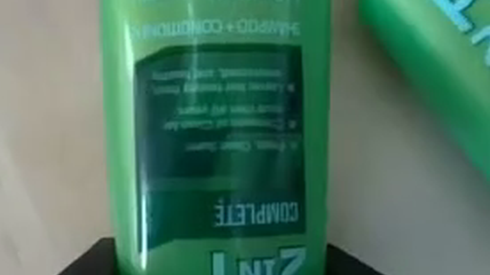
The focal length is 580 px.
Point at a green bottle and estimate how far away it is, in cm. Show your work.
Location: (217, 174)
Edge pixels: (112, 213), (327, 213)
Size in pixels = 327 - 112 = 215 px
Physical size ≈ 3.3 cm
Depth = focal length * physical size / size in pixels = 580 * 3.3 / 215 = 8.9 cm
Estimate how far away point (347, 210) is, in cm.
10.7
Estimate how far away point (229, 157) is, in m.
0.082
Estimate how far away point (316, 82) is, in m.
0.087
